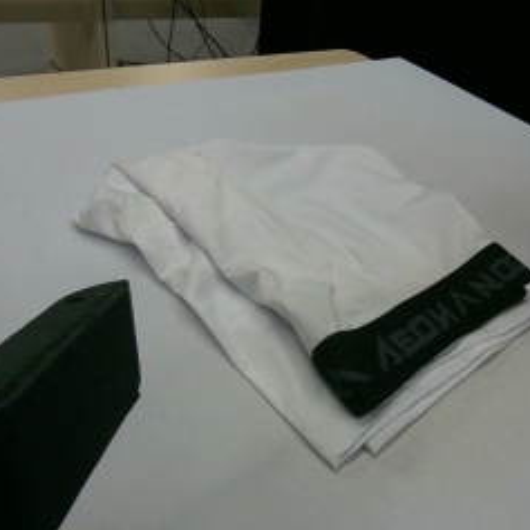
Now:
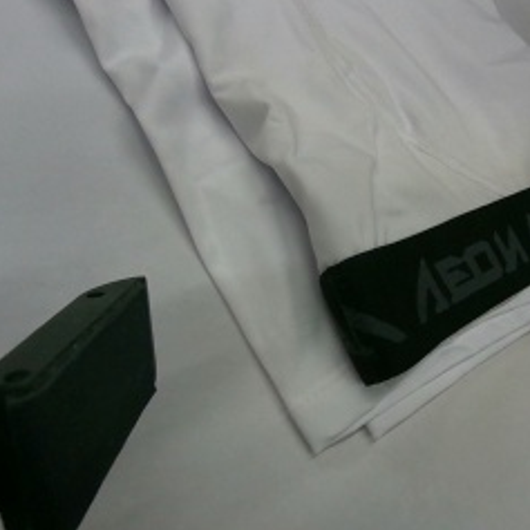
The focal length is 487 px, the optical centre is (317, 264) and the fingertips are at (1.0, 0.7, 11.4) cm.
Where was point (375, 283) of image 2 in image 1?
[345, 351]
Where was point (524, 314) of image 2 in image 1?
[468, 356]
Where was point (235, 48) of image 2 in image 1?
[232, 246]
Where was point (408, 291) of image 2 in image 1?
[370, 354]
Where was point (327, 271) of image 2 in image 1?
[313, 354]
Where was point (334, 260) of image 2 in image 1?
[315, 345]
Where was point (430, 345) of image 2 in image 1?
[396, 385]
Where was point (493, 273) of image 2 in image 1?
[432, 333]
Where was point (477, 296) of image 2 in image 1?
[423, 349]
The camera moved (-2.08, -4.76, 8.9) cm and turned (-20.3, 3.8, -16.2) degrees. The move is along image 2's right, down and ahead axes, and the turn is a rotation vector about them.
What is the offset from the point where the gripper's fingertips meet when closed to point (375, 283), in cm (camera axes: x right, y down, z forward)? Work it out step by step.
In image 1: (345, 351)
Lens distortion: small
Without the rotation = (345, 351) rotated by (20.3, -3.8, 16.2) degrees = (312, 179)
Parallax in y = 179 - 283 = -104 px
Pixels from centre = 179 - 264 = -85 px
Depth = (focal length × move down - pixels from centre × move ahead) / parallax = (487 × (-4.76) - (-85) × 8.9) / (-104) = (-2318.12 - (-756.5)) / (-104) = -1561.62 / (-104) = 15.0 cm
Right of the camera = (x - centre x) × depth / focal length = (375 - 317) × 15.0 / 487 = 1.8 cm
Down from the camera = (y - centre y) × depth / focal length = (283 - 264) × 15.0 / 487 = 0.6 cm
From the fingertips = (right, down, depth) - fingertips = (1.8, 0.6, 15.0) - (1.0, 0.7, 11.4) = (0.8, -0.1, 3.6) cm
Between the fingers? no
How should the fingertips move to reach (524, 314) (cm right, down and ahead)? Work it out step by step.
In image 1: (468, 356)
Lens distortion: small
Without the rotation = (468, 356) rotated by (20.3, -3.8, 16.2) degrees = (425, 217)
Parallax in x = 425 - 524 = -99 px
Pixels from centre = 425 - 317 = 108 px
Depth = (focal length × move right - pixels from centre × move ahead) / parallax = (487 × (-2.08) - 108 × 8.9) / (-99) = (-1012.96 - 961.2) / (-99) = -1974.16 / (-99) = 19.9 cm
Right of the camera = (x - centre x) × depth / focal length = (524 - 317) × 19.9 / 487 = 8.5 cm
Down from the camera = (y - centre y) × depth / focal length = (314 - 264) × 19.9 / 487 = 2.0 cm
From the fingertips = (right, down, depth) - fingertips = (8.5, 2.0, 19.9) - (1.0, 0.7, 11.4) = (7.5, 1.3, 8.5) cm
Between the fingers? no
